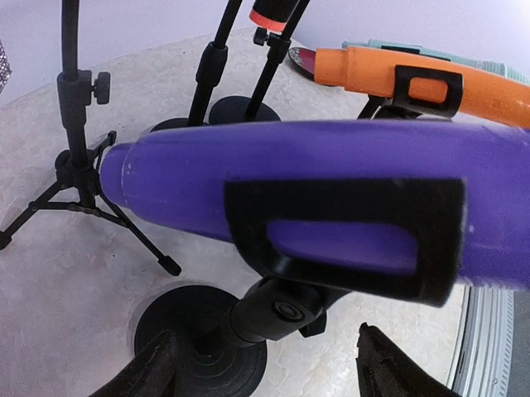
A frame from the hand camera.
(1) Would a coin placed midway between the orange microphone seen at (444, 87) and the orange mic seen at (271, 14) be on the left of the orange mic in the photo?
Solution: no
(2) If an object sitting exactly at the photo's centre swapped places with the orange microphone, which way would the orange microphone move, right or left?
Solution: left
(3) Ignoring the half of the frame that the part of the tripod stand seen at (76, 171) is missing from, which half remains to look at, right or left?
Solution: left
